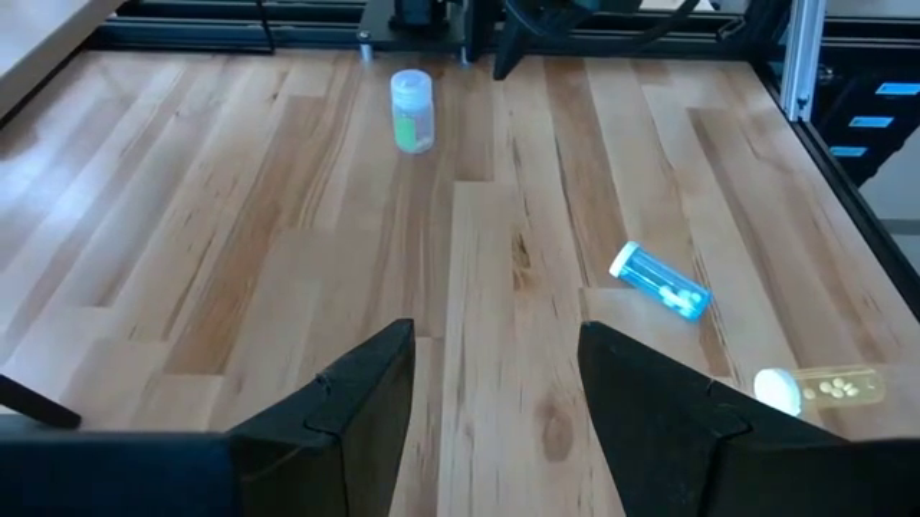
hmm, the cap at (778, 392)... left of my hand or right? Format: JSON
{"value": "right"}

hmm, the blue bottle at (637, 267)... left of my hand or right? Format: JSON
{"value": "right"}

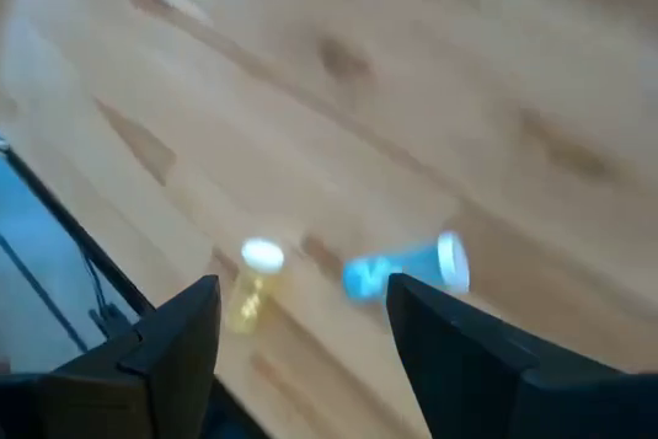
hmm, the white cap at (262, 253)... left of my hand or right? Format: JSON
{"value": "left"}

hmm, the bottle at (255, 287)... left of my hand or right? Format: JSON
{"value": "left"}

